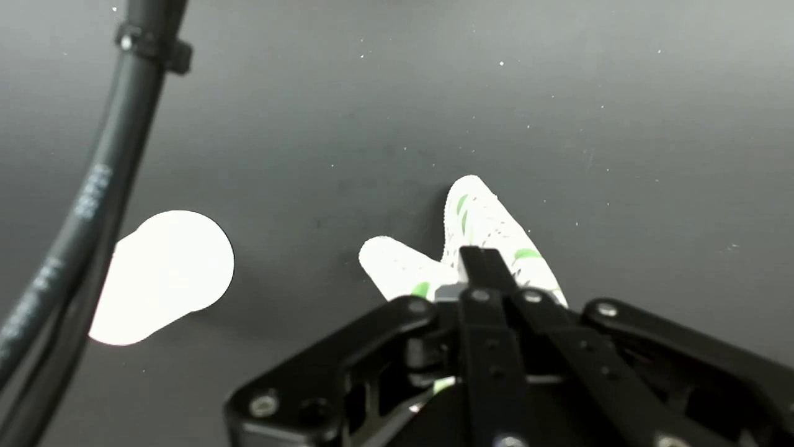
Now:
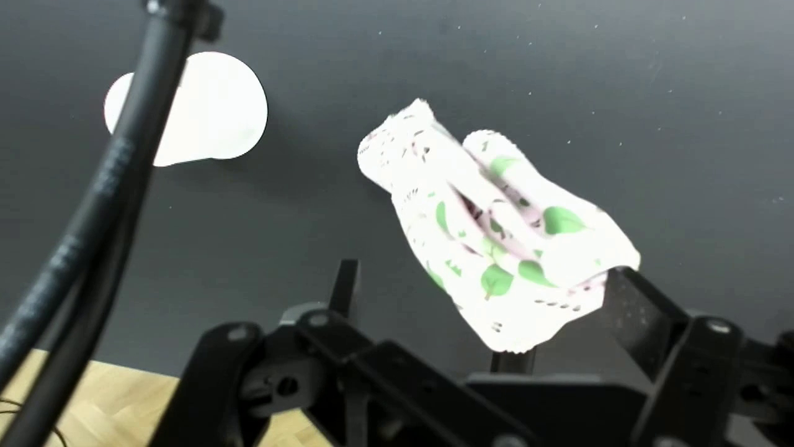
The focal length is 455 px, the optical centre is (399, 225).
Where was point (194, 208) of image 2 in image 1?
[171, 367]
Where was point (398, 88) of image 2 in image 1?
[358, 212]
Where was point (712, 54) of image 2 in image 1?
[634, 132]
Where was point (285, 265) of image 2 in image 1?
hidden
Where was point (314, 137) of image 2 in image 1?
[284, 273]
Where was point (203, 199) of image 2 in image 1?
[179, 356]
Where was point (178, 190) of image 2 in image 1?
[152, 352]
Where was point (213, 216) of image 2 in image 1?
[192, 371]
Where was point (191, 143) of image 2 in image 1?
[161, 312]
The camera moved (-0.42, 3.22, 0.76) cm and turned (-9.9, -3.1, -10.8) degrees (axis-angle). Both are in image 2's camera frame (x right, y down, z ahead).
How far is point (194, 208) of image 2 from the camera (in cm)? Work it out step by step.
Same point in image 1: (171, 367)
Lens distortion: small
Corrected for the turn = (171, 367) rotated by (9.9, 3.1, 10.8) degrees = (193, 242)
Parallax in y = 242 - 208 = 34 px
Pixels from centre = 242 - 225 = 17 px
Depth = (focal length * move down - pixels from centre * move ahead) / parallax = (455 * 3.22 - 17 * 0.76) / 34 = (1465.1 - 12.92) / 34 = 1452.18 / 34 = 42.7 cm
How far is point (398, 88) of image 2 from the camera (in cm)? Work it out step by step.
Same point in image 1: (358, 212)
Lens distortion: small
Corrected for the turn = (358, 212) rotated by (9.9, 3.1, 10.8) degrees = (393, 127)
Parallax in y = 127 - 88 = 39 px
Pixels from centre = 127 - 225 = -98 px
Depth = (focal length * move down - pixels from centre * move ahead) / parallax = (455 * 3.22 - (-98) * 0.76) / 39 = (1465.1 - (-74.48)) / 39 = 1539.58 / 39 = 39.5 cm
